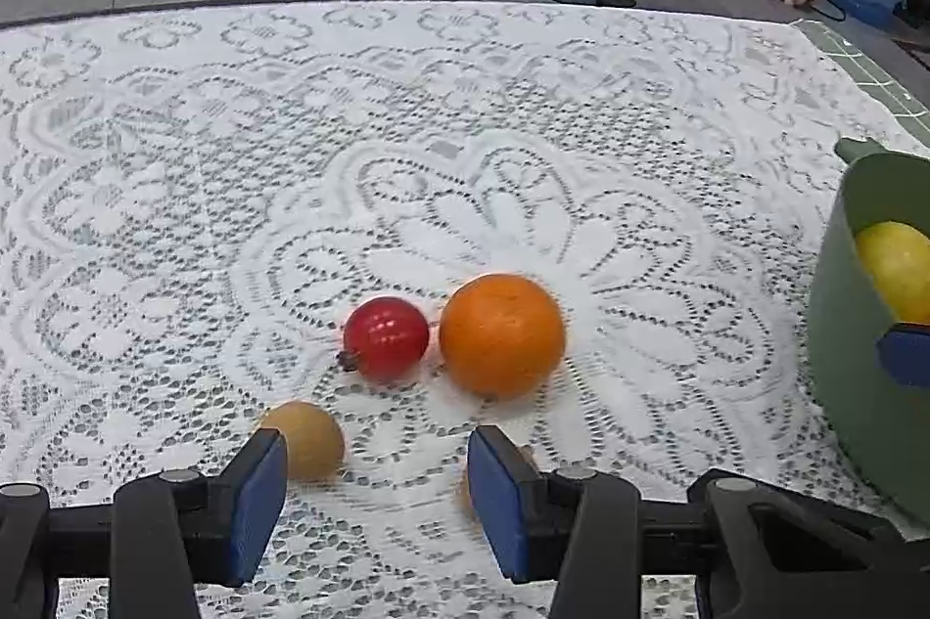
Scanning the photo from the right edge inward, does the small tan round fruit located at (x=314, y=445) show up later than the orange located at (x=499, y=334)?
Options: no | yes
yes
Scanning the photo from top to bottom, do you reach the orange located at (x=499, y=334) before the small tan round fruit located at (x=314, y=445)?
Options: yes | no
yes
